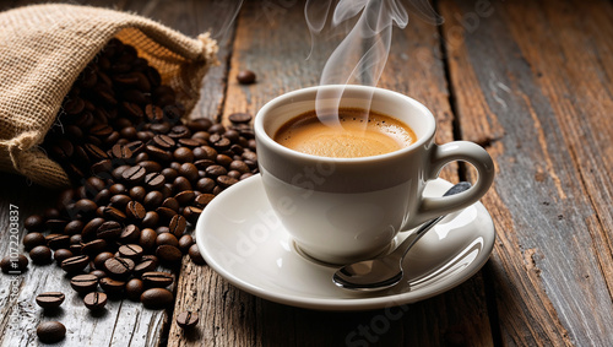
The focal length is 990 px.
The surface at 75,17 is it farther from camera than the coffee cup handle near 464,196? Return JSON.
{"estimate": true}

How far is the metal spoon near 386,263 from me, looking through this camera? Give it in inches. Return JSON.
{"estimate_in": 18.1}

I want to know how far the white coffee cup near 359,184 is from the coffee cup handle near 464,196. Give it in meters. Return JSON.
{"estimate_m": 0.055}

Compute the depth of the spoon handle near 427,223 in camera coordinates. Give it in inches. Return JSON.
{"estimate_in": 19.4}

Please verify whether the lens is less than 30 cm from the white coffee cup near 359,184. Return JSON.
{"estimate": false}

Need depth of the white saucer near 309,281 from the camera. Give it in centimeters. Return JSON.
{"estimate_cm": 46.2}

